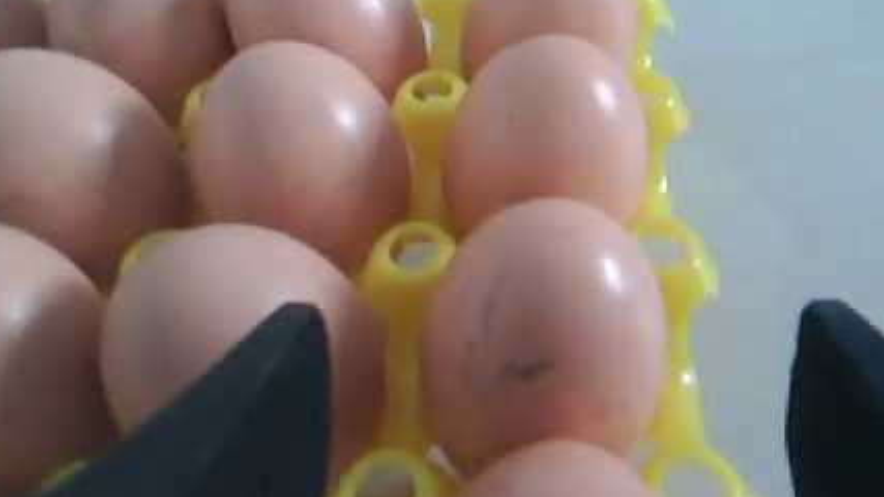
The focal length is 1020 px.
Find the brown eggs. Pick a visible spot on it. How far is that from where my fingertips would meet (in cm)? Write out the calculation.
Where the fingertips would meet: at (564, 371), depth: about 12.0 cm
Brown eggs: at (541, 332), depth: about 16.3 cm
Ahead = object depth - fingertip depth = 16.3 - 12.0 = 4.3 cm
Right of the fingertips: about -0.4 cm
Down from the fingertips: about 0.5 cm
Total distance = sqrt(ahead^2 + right^2 + down^2) = sqrt(4.3^2 + (-0.4)^2 + 0.5^2) = 4.3 cm
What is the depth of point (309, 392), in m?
0.108
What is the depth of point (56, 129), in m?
0.203
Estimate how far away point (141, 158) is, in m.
0.214
